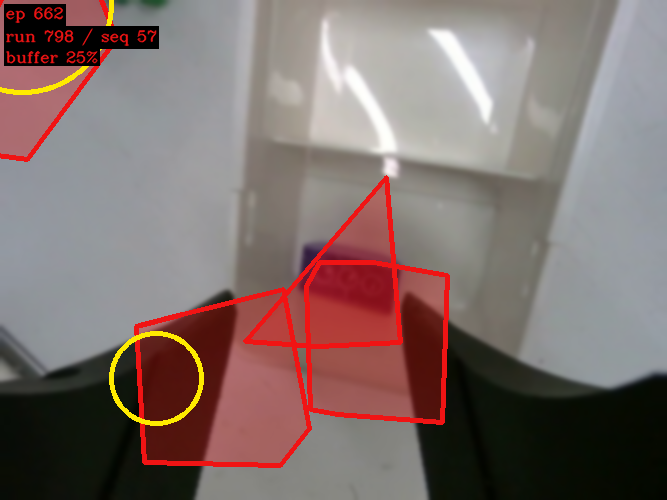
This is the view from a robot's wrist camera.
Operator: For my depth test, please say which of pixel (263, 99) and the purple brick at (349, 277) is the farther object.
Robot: the purple brick at (349, 277)
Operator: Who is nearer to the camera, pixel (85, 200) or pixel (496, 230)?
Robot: pixel (496, 230)
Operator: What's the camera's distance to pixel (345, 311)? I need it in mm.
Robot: 261 millimetres
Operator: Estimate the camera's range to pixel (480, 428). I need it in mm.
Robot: 70 millimetres
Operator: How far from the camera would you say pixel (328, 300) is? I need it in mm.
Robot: 270 millimetres
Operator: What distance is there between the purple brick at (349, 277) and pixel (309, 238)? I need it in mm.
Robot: 44 millimetres
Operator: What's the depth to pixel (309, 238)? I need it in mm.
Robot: 281 millimetres
